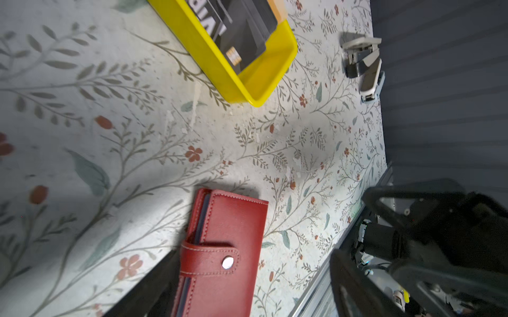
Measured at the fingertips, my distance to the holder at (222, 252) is 5.9cm.
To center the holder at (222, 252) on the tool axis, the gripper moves 2.5cm to the left and 4.1cm down.
